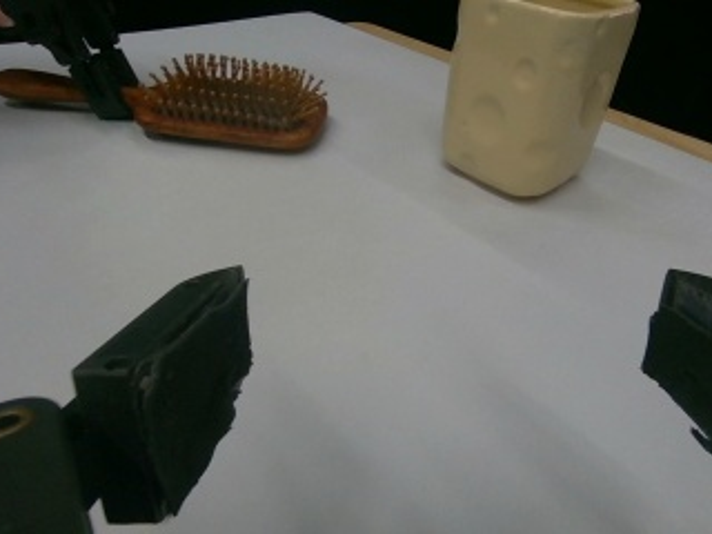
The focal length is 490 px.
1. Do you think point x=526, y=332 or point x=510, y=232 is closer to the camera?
Of point x=526, y=332 and point x=510, y=232, the camera is closer to point x=526, y=332.
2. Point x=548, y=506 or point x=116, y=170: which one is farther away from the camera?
From the camera's viewpoint, the farther of point x=548, y=506 and point x=116, y=170 is point x=116, y=170.
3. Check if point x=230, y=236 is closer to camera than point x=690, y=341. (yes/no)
no
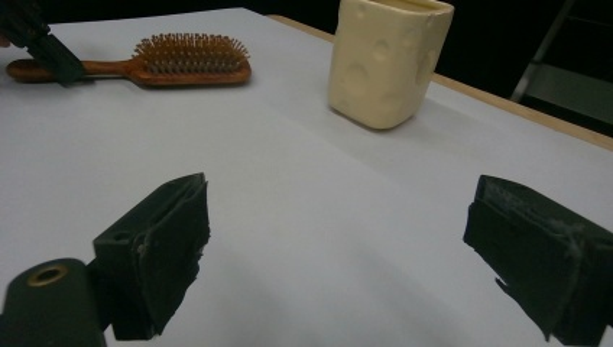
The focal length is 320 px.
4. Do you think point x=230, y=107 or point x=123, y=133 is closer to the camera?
Of point x=230, y=107 and point x=123, y=133, the camera is closer to point x=123, y=133.
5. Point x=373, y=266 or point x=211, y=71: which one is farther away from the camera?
From the camera's viewpoint, the farther of point x=373, y=266 and point x=211, y=71 is point x=211, y=71.
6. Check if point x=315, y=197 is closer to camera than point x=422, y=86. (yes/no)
yes
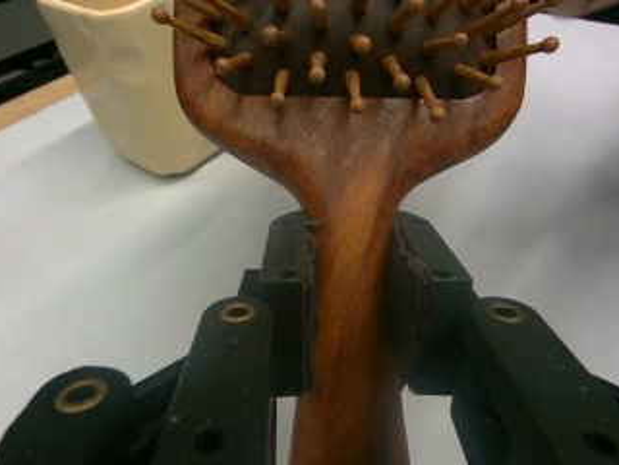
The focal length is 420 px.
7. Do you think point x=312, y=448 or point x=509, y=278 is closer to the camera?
Of point x=312, y=448 and point x=509, y=278, the camera is closer to point x=312, y=448.
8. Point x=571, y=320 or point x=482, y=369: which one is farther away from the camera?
From the camera's viewpoint, the farther of point x=571, y=320 and point x=482, y=369 is point x=571, y=320.
